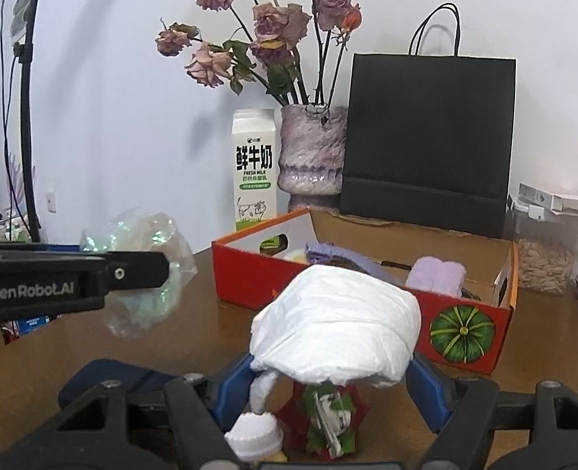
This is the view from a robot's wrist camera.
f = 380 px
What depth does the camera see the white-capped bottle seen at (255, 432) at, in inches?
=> It's 8.4 inches away.
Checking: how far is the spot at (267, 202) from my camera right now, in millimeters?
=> About 627 millimeters from the camera.
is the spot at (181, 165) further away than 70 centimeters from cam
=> yes
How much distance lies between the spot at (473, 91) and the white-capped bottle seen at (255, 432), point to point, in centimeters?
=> It comes to 48.3 centimeters.
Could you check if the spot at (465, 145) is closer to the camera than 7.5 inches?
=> no
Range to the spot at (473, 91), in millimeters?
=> Close to 445 millimeters.
